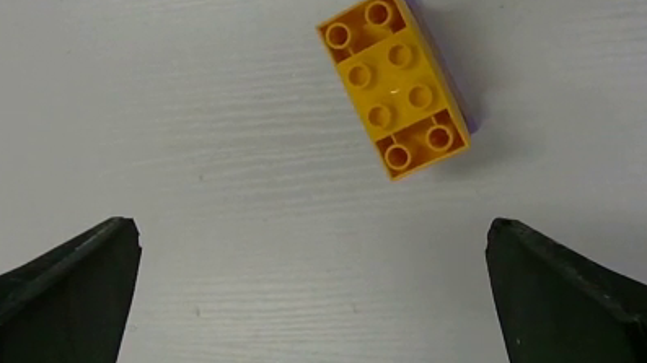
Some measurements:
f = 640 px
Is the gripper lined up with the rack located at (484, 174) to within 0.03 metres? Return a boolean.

Not in this picture.

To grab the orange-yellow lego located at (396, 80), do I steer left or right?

right

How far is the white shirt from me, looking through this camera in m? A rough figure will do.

No white shirt in view.

